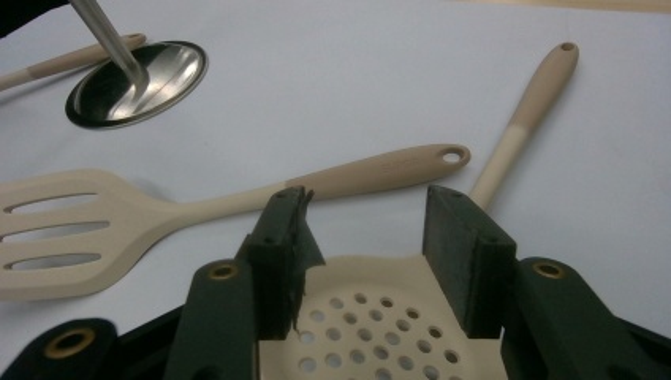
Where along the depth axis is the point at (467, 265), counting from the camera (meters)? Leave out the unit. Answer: 0.075
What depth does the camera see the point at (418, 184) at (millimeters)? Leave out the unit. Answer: 220
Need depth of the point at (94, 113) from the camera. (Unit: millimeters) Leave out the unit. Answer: 318
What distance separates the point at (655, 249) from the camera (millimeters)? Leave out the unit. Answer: 173
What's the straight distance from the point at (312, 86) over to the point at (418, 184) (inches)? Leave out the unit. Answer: 5.7
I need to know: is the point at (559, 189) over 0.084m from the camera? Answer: yep
